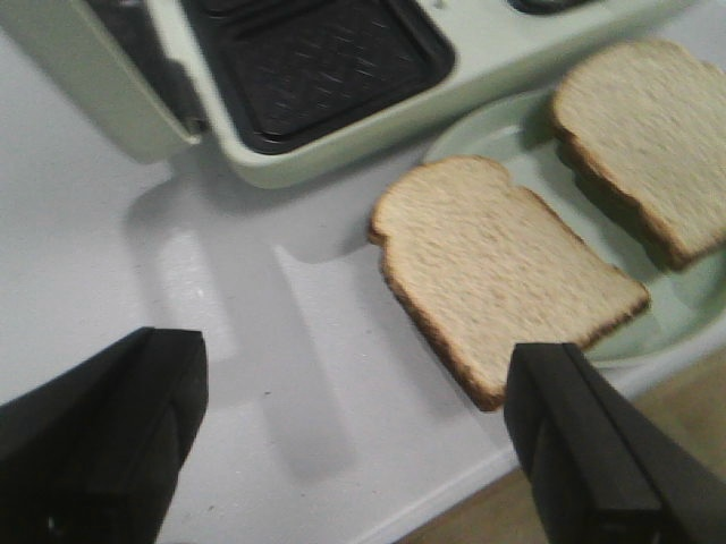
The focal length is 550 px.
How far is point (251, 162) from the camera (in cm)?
30.8
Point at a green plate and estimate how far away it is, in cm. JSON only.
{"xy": [511, 130], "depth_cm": 36.3}
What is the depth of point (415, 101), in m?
0.320
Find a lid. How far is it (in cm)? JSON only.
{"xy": [96, 45], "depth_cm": 21.0}
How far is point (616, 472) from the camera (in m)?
0.074
